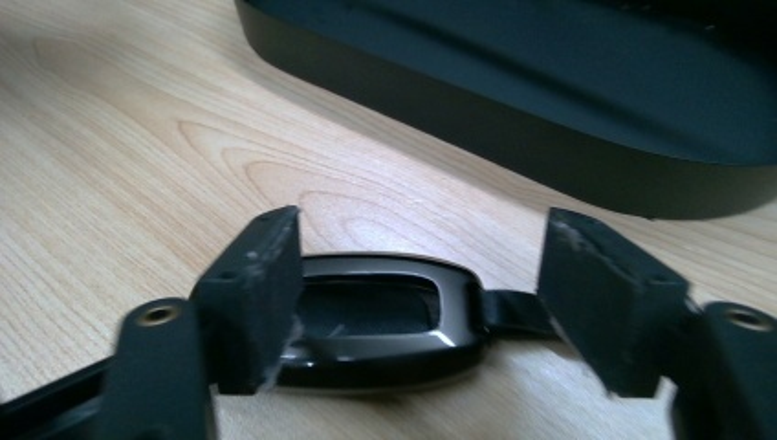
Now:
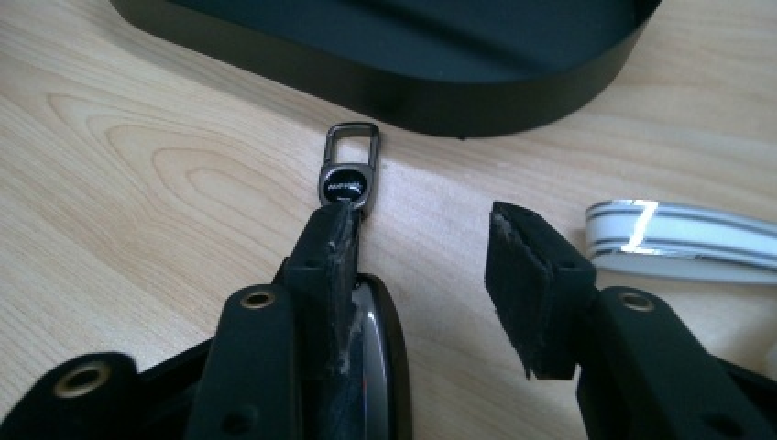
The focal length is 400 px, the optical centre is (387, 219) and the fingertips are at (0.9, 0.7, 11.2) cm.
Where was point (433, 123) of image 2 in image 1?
[615, 197]
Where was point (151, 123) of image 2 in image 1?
[295, 163]
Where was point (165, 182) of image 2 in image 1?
[316, 228]
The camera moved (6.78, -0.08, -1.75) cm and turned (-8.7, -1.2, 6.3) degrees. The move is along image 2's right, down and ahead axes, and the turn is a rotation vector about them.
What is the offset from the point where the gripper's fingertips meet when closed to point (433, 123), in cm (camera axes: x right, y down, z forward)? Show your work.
Match in image 1: (615, 197)
Lens distortion: small
Without the rotation = (615, 197) rotated by (8.7, 1.2, -6.3) degrees = (625, 108)
Disparity in x = 625 - 433 = 192 px
Pixels from centre = 625 - 387 = 238 px
Depth = (focal length × move right - pixels from centre × move ahead) / disparity = (400 × 6.78 - 238 × (-1.75)) / 192 = (2712 - (-416.5)) / 192 = 3128.5 / 192 = 16.3 cm
Right of the camera = (x - centre x) × depth / focal length = (433 - 387) × 16.3 / 400 = 1.9 cm
Down from the camera = (y - centre y) × depth / focal length = (123 - 219) × 16.3 / 400 = -3.9 cm
Offset = (right, down, depth) - fingertips = (1.9, -3.9, 16.3) - (0.9, 0.7, 11.2) = (1.0, -4.6, 5.1) cm
Between the fingers? no
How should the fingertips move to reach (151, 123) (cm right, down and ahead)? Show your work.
Match in image 1: (295, 163)
Lens distortion: small
Without the rotation = (295, 163) rotated by (8.7, 1.2, -6.3) degrees = (292, 110)
Disparity in x = 292 - 151 = 141 px
Pixels from centre = 292 - 387 = -95 px
Depth = (focal length × move right - pixels from centre × move ahead) / disparity = (400 × 6.78 - (-95) × (-1.75)) / 141 = (2712 - 166.25) / 141 = 2545.75 / 141 = 18.1 cm
Right of the camera ≈ -10.9 cm
Down from the camera ≈ -4.4 cm
Offset = (right, down, depth) - fingertips = (-10.9, -4.4, 18.1) - (0.9, 0.7, 11.2) = (-11.8, -5.1, 6.9) cm
Between the fingers? no
